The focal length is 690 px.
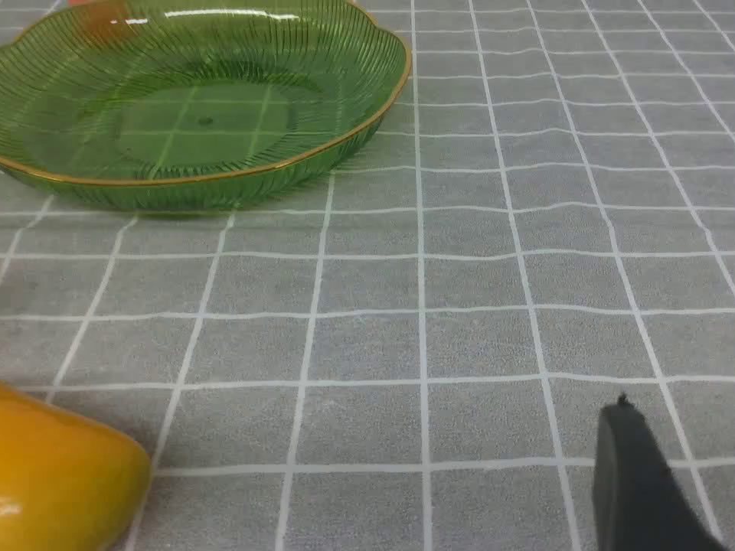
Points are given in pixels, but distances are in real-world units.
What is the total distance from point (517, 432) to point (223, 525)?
113 mm

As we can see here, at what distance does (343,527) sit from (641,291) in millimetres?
179

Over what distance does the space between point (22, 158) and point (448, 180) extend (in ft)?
0.765

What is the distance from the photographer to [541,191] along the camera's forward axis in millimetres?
386

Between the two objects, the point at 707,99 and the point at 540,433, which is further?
the point at 707,99

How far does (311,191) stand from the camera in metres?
0.395

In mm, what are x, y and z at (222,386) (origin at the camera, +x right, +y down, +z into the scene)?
(-59, 46, 293)

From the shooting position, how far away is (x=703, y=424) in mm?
263

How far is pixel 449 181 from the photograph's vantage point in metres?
0.398

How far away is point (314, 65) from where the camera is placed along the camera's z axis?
1.625 ft

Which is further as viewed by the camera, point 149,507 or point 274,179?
point 274,179

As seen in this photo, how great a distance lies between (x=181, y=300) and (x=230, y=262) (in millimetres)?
32

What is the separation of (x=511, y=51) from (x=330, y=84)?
0.150 metres

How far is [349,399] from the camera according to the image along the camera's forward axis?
0.931 feet

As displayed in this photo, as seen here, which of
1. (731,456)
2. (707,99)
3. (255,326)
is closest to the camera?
(731,456)

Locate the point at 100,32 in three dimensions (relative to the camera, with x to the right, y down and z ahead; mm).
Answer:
(-180, -166, 497)

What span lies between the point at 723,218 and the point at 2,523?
0.346 m

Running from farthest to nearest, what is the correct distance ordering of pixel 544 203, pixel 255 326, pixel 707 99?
pixel 707 99 → pixel 544 203 → pixel 255 326

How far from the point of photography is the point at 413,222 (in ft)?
1.214

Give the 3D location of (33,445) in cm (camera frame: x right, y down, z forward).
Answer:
(-9.4, 4.8, 20.6)

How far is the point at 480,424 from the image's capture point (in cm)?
27.0

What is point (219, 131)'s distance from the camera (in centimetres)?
45.0

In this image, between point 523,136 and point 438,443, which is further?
point 523,136
